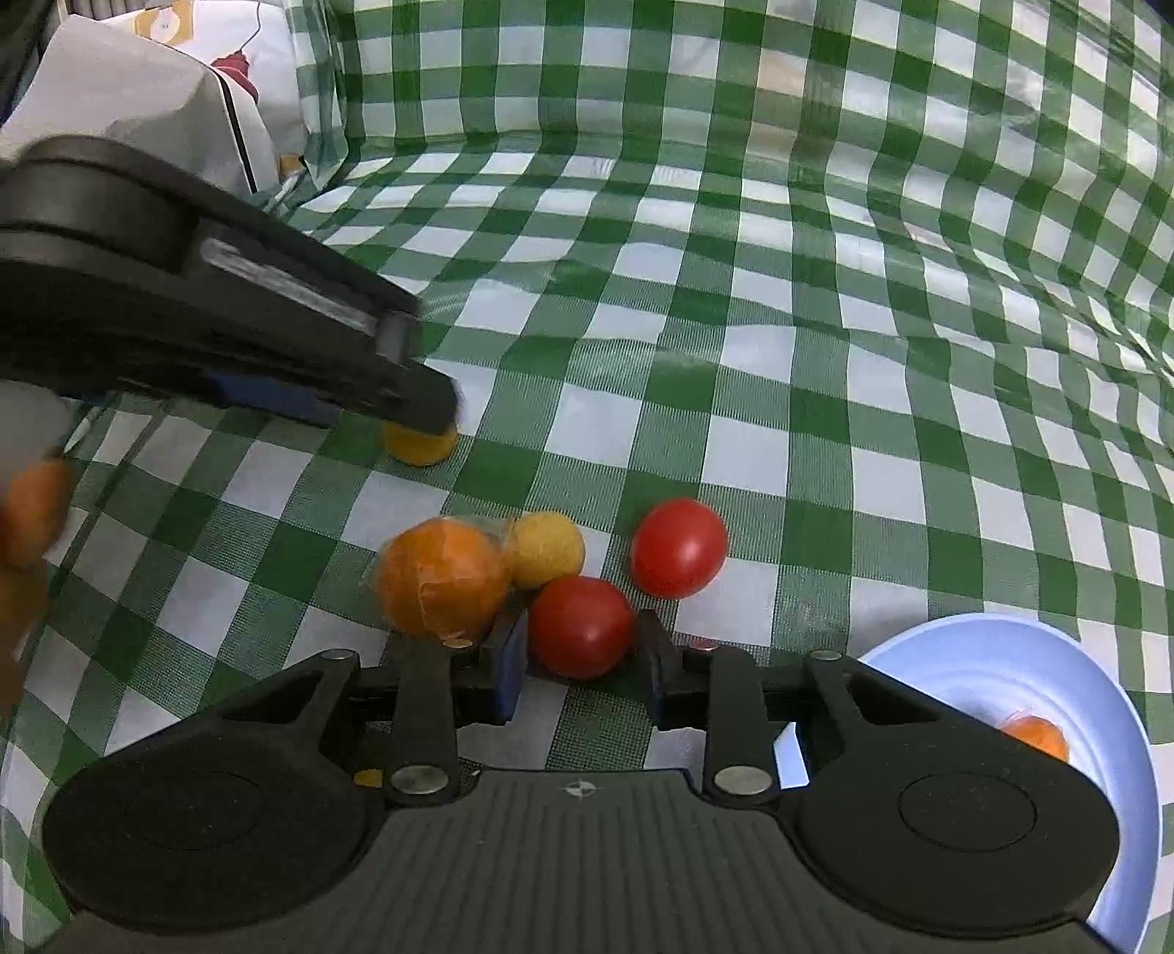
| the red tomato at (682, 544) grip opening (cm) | 3.1 |
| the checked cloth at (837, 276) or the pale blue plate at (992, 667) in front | pale blue plate |
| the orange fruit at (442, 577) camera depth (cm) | 15.0 |
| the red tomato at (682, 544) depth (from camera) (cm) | 17.1 |
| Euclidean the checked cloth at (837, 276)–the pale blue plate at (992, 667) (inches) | 9.0 |
